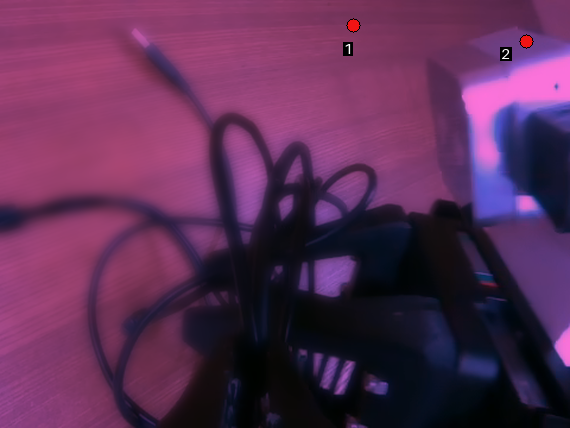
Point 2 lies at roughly 10.0 centimetres from the camera.
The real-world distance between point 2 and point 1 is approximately 32.5 centimetres.
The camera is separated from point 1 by 39.0 centimetres.
